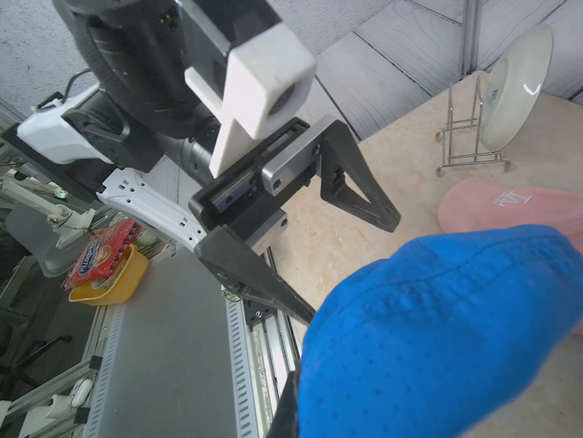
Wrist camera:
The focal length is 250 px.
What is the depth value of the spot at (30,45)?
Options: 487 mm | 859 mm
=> 487 mm
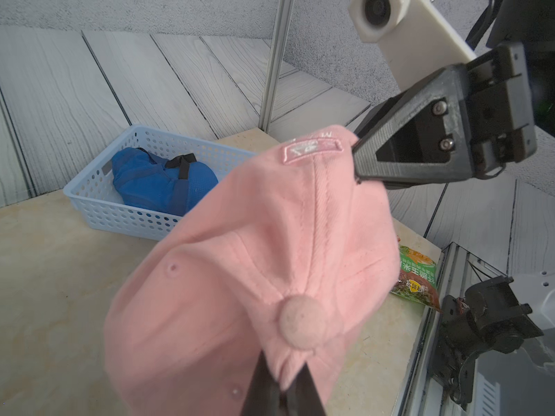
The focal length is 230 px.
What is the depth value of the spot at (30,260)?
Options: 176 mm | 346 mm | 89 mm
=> 346 mm
